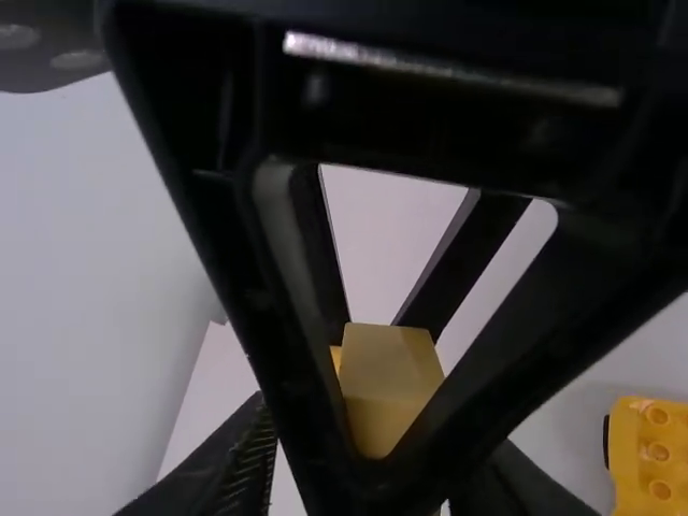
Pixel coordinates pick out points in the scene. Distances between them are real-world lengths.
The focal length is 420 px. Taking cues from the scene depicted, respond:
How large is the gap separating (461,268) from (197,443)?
40.5cm

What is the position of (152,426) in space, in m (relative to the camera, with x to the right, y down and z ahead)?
(-0.216, 0.176, 0.447)

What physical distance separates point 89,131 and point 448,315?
397 mm

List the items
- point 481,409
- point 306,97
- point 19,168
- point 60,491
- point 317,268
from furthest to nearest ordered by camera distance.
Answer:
point 60,491 > point 19,168 > point 317,268 > point 481,409 > point 306,97

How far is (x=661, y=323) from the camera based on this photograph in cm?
22.4

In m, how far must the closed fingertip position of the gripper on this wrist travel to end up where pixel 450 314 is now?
0.032

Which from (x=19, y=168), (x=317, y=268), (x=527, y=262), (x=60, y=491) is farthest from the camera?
(x=60, y=491)

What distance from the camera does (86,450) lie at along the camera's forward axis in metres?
0.403

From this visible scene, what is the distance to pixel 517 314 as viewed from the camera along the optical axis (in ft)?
0.183

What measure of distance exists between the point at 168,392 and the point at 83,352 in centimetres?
10.2

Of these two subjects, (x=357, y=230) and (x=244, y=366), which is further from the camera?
(x=244, y=366)

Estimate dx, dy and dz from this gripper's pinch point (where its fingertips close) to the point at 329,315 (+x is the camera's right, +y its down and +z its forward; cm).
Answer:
(-0.6, -2.2, 0.0)

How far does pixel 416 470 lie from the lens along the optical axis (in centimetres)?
6.2

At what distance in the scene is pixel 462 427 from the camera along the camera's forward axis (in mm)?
57

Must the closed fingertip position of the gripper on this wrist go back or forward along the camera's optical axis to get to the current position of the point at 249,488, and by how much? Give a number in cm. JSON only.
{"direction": "back", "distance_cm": 1.8}

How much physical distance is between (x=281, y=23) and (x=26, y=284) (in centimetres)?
42.0

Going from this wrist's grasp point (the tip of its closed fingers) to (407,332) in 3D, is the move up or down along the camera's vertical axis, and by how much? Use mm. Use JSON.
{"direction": "up", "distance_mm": 18}

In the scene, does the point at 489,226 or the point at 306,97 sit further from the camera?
the point at 489,226

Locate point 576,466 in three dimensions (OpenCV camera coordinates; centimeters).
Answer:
(12.2, 11.1, 22.7)

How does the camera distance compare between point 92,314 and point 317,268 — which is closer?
point 317,268

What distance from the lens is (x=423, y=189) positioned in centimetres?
34.3

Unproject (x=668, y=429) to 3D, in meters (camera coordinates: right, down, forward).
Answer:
(0.146, 0.078, 0.193)

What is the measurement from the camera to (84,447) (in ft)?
1.314

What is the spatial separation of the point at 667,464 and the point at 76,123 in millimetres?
474

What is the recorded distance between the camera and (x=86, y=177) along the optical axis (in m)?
0.375

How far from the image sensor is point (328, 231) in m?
0.093

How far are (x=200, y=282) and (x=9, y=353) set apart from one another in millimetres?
177
